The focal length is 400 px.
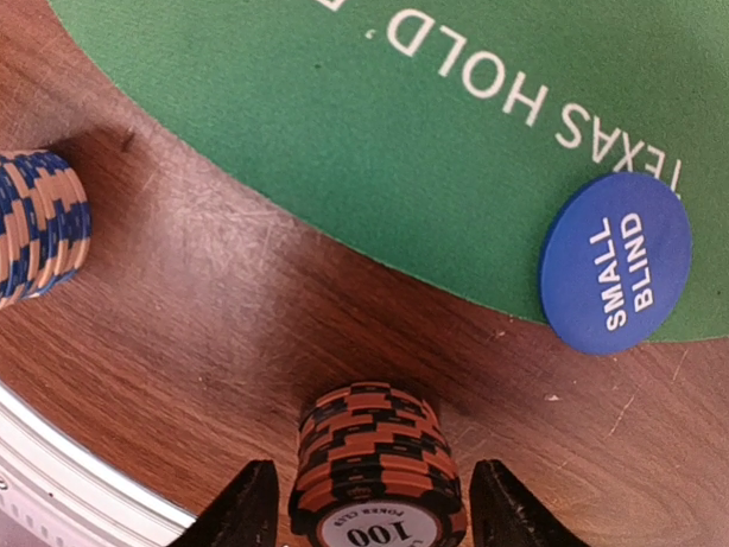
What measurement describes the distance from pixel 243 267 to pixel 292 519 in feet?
0.197

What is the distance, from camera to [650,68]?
0.074 m

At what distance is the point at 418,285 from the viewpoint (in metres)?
0.096

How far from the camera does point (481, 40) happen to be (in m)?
0.075

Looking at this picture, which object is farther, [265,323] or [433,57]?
[265,323]

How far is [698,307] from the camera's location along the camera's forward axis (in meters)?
0.095

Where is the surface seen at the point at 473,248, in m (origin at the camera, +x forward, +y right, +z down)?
(0.090, 0.025, -0.006)

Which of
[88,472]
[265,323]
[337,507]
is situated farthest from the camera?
[88,472]

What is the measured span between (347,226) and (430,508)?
64mm

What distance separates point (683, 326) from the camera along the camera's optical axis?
0.097 m

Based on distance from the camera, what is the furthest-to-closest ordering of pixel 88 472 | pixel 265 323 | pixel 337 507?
pixel 88 472 → pixel 265 323 → pixel 337 507

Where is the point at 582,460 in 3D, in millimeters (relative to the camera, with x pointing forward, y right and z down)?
(118, 77, 67)

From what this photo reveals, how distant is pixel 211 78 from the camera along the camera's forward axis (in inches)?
3.09

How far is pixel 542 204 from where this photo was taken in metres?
0.086

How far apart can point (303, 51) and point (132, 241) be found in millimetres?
64

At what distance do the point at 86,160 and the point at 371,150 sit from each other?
0.248 feet

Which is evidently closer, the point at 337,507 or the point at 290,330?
the point at 337,507

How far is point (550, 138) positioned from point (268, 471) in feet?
0.332

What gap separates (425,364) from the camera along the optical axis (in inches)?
4.09

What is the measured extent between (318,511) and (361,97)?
0.286ft

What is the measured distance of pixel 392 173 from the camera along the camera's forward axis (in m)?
0.085

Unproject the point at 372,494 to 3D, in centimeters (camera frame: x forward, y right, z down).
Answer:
(7.1, 0.1, 4.3)
